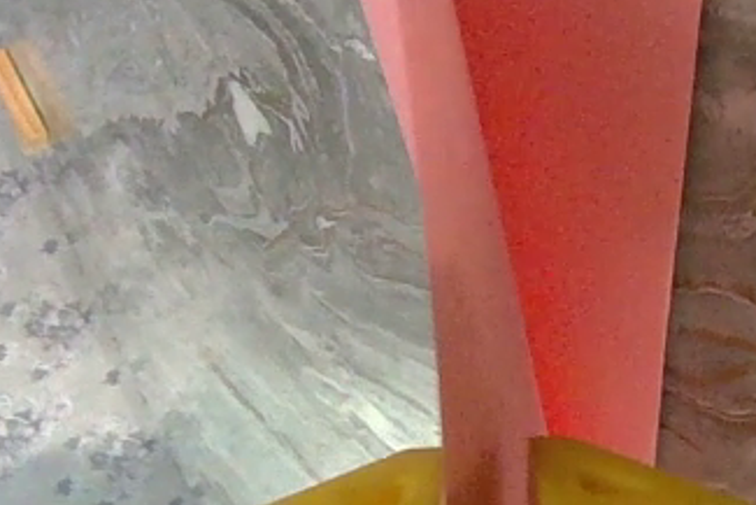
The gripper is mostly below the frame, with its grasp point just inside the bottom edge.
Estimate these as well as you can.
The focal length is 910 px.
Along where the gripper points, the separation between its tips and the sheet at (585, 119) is twenty-eight millimetres.
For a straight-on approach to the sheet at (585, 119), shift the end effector eleven millimetres right and twenty-nine millimetres up.
